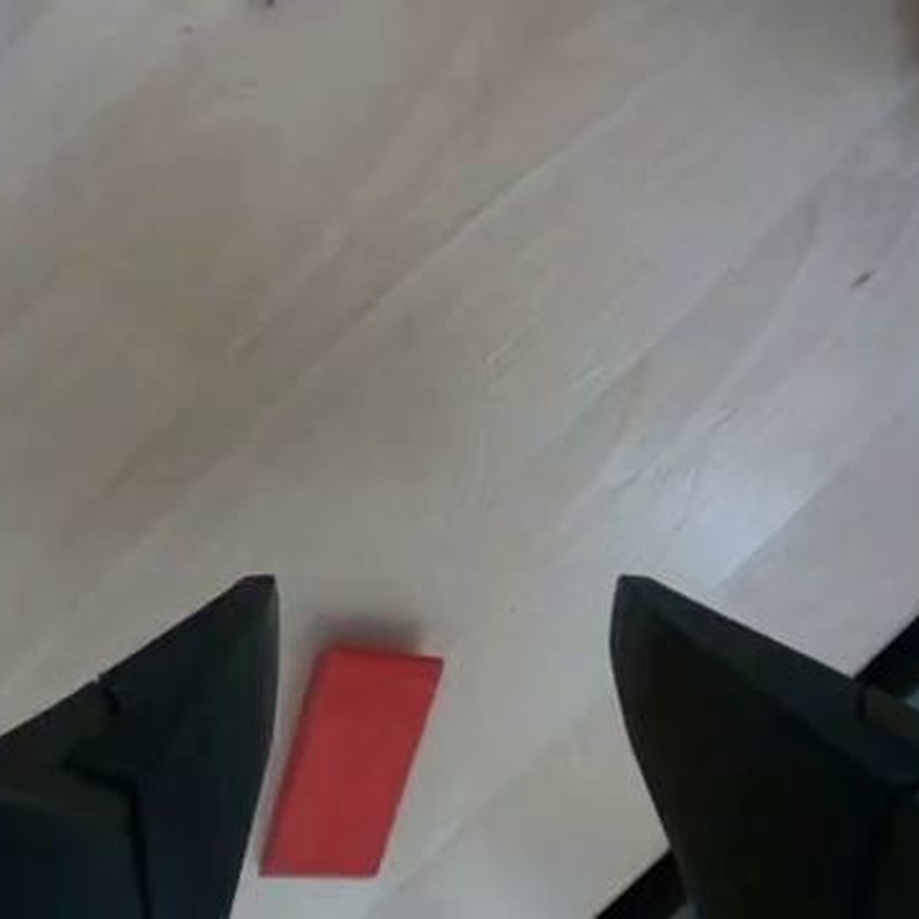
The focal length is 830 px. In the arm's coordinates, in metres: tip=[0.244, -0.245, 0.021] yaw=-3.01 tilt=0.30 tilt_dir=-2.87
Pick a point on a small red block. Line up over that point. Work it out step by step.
Small red block: at (371, 690)
Going straight down, the gripper lands at: (359, 536)
Gap right in the image ≈ 0.001 m
Gap up in the image ≈ -0.026 m
Image right, in the arm's axes = (cos(yaw), sin(yaw)) = (cos(-3.01), sin(-3.01)) = (-0.991, -0.131)
Image up, in the arm's axes = (-sin(yaw), cos(yaw)) = (0.131, -0.991)
Move = gap right * image right + gap up * image up = 0.001 * (-0.991, -0.131) + (-0.026) * (0.131, -0.991) = (-0.004, 0.026) m
New position = tip + move = (0.244, -0.245) + (-0.004, 0.026) = (0.240, -0.219) m
Distance to move = sqrt((-0.004)^2 + 0.026^2) = 0.026 m
Lined up to begin with (within 0.02 m)? 0.026 >= 0.02, so no
